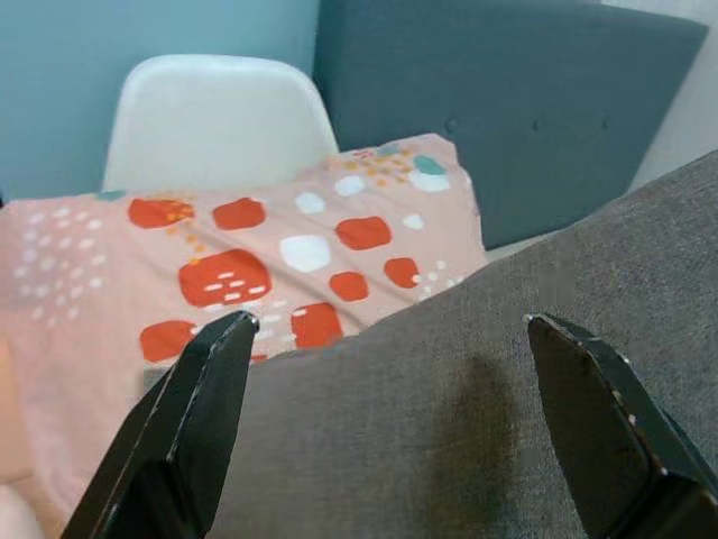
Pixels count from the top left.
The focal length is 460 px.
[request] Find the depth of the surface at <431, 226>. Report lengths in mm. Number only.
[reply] 597
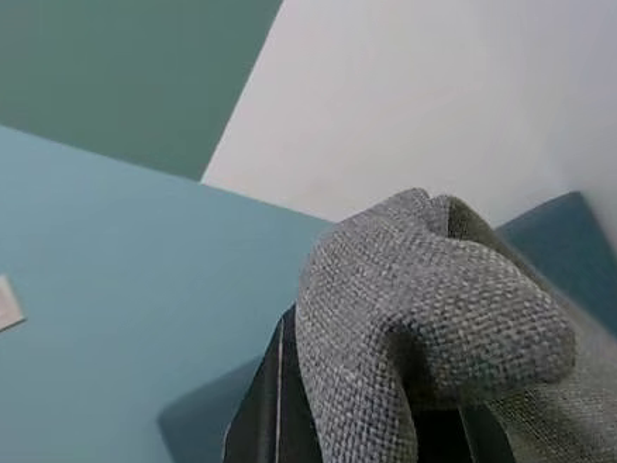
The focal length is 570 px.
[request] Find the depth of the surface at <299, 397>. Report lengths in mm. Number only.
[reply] 72
